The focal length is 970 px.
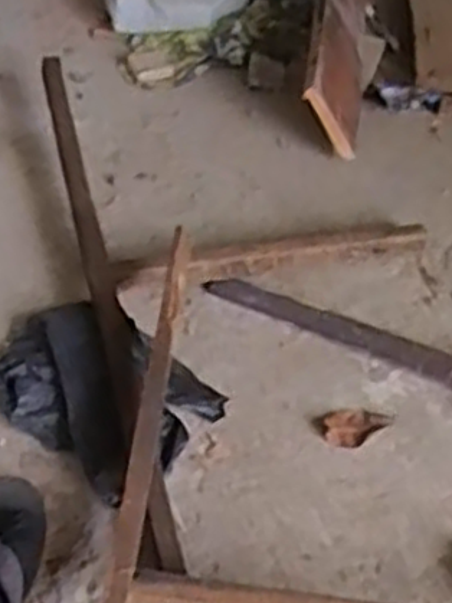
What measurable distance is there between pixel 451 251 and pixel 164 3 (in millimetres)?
542

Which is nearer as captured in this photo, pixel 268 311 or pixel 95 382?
pixel 95 382

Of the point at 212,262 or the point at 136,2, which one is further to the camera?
the point at 136,2

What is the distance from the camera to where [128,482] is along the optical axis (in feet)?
2.683

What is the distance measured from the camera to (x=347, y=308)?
1064mm

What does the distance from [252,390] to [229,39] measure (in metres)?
0.570

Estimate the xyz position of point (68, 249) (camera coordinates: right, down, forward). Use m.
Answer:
(-0.174, -0.058, 1.065)

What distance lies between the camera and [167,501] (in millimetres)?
865

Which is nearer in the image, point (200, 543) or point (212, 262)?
point (200, 543)

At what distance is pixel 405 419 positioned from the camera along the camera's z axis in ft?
3.151

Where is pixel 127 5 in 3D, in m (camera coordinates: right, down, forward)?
(-0.138, -0.415, 1.332)

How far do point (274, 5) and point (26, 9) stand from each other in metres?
0.362

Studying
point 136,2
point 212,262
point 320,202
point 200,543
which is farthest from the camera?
point 136,2

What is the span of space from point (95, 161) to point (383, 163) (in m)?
0.360

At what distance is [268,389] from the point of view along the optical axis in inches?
38.47

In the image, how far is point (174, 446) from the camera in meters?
0.915

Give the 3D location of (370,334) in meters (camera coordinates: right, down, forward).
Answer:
(0.150, 0.033, 1.020)

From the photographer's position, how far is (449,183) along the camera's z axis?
1213mm

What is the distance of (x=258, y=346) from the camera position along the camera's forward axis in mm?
1013

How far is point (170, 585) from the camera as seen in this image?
783mm

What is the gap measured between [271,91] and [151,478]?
643mm

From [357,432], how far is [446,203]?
0.370m

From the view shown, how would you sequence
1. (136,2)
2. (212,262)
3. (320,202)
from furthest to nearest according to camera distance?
(136,2)
(320,202)
(212,262)
